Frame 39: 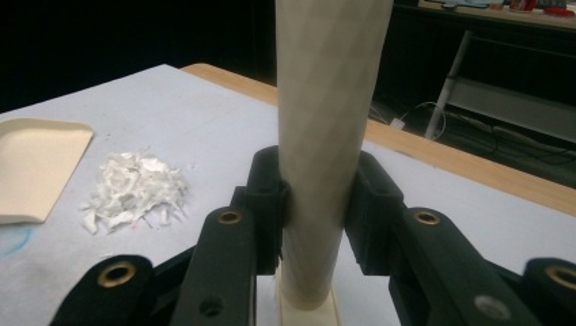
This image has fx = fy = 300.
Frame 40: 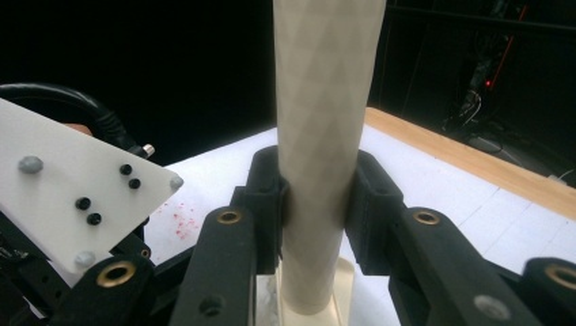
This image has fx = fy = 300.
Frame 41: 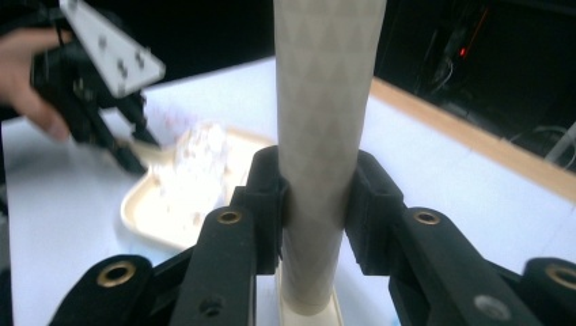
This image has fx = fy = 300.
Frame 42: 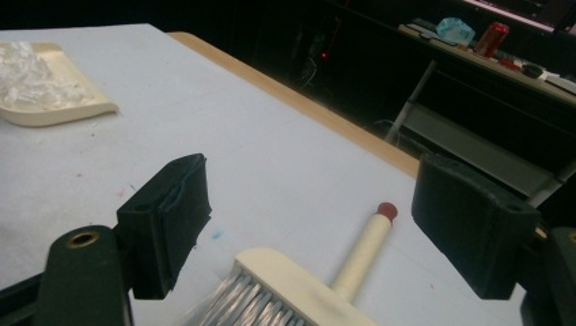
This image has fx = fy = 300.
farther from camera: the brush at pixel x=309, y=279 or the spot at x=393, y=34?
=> spot at x=393, y=34
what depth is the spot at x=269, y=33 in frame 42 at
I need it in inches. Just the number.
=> 60.2
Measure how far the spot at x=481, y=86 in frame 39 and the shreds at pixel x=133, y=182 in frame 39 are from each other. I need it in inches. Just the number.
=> 64.3
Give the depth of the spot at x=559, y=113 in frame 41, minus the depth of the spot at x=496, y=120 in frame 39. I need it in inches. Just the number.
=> -12.3
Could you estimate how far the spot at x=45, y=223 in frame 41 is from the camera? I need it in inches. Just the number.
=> 10.7
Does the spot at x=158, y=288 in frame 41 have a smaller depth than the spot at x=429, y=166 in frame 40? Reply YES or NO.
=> YES
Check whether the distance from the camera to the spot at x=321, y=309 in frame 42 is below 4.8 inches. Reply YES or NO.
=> NO
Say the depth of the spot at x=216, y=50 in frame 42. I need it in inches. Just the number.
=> 25.4
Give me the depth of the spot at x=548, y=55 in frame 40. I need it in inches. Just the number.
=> 55.4
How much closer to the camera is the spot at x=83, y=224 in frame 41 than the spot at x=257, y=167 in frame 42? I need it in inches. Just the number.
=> 3.0
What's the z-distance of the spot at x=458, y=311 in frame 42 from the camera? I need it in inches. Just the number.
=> 10.5
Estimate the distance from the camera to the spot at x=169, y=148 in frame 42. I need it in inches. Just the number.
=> 13.0
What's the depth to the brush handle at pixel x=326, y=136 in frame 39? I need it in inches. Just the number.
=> 2.9
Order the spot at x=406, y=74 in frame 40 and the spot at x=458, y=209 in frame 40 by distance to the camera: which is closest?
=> spot at x=458, y=209 in frame 40
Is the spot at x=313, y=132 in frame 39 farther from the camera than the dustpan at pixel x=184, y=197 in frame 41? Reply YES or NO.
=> NO
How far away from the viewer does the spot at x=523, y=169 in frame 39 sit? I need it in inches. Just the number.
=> 60.3
